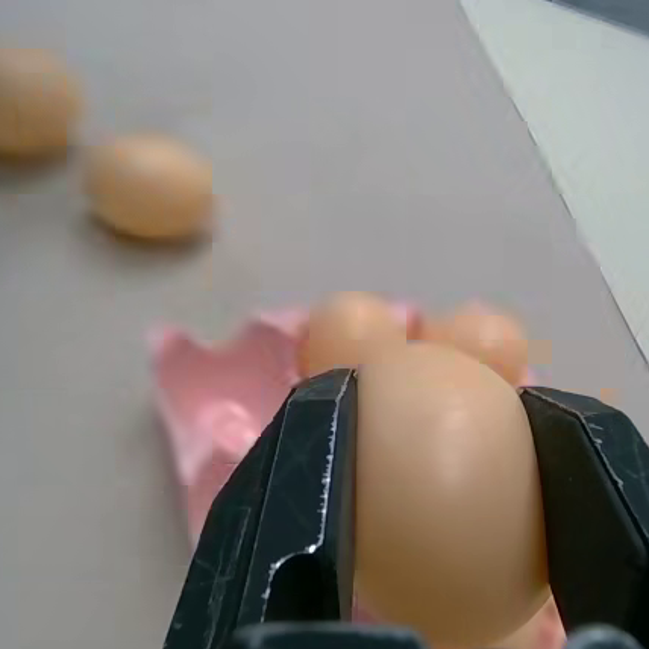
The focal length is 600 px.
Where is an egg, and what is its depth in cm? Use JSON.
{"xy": [452, 567], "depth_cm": 7.9}
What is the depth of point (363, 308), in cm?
21.1
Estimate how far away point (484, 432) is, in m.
0.087
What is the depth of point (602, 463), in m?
0.070
